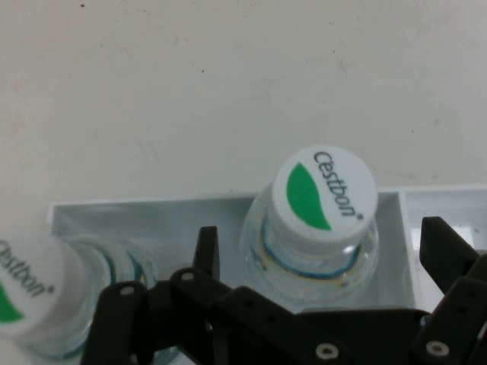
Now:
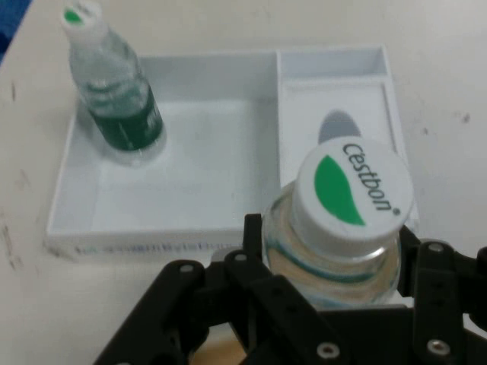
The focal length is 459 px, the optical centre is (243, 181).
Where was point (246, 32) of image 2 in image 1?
[308, 100]
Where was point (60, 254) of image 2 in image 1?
out of view
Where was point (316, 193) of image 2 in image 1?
moved
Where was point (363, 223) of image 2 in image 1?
moved
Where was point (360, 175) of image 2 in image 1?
moved
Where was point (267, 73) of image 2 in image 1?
hidden
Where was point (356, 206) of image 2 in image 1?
moved
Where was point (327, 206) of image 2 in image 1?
moved
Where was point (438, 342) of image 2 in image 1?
on the gripper
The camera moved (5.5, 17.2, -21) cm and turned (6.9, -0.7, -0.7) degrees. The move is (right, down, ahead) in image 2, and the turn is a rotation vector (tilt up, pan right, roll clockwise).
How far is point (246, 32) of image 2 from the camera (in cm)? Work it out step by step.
In image 1: (308, 100)
Lens distortion: small
Corrected for the turn = (308, 100) rotated by (-6.9, 0.7, 0.7) degrees = (313, 157)
Shift in y = 157 − 32 = 125 px
Pixels from centre = 157 − 181 = -24 px
Depth = (focal length × move down − pixels from centre × move ahead) ÷ shift = (459 × 17.2 − (-24) × (-21)) ÷ 125 = (7894.8 − 504) ÷ 125 = 7390.8 ÷ 125 = 59.1 cm
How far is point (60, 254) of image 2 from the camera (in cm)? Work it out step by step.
In image 1: out of view, so can't triangulate
Depth ≈ 45.6 cm
